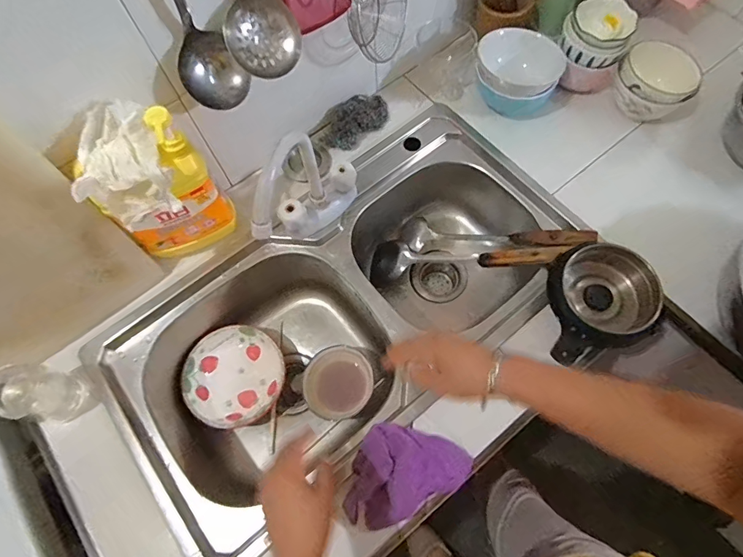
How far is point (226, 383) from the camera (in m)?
0.739
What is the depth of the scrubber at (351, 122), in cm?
77.8
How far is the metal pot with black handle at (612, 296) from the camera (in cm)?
61.5
